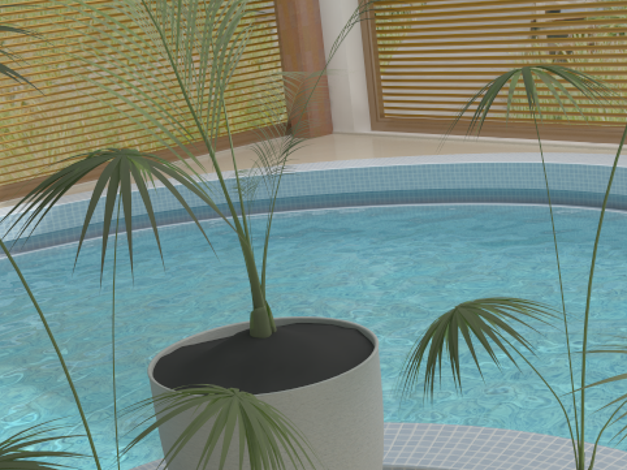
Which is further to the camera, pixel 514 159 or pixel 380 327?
pixel 514 159

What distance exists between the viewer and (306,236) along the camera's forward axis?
8578mm

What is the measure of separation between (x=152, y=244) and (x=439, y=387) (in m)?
4.07

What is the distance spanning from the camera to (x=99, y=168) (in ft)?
34.9

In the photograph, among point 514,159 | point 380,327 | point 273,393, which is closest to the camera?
point 273,393

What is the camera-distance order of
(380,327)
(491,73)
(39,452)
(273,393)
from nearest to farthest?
1. (39,452)
2. (273,393)
3. (380,327)
4. (491,73)

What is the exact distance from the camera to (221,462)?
230 cm

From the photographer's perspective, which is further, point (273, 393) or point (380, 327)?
point (380, 327)

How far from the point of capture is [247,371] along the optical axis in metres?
3.12

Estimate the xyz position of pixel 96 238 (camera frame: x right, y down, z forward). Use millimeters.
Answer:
(-1758, 32, 9320)

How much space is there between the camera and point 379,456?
3.24 m

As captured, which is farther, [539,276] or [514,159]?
[514,159]

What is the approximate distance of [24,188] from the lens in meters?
10.2

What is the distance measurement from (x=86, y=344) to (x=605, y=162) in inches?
156

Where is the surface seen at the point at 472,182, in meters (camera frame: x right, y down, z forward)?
(1.23, -0.40, 8.92)

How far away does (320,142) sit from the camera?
11245 mm

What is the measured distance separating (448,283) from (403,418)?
205cm

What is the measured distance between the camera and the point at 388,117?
11449 millimetres

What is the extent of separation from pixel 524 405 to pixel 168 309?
2.77 meters

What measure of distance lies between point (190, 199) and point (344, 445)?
257 inches

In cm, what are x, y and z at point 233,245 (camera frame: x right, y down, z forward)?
(-60, 8, 856)

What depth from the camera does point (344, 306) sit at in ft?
22.1

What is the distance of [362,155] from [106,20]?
7.52m
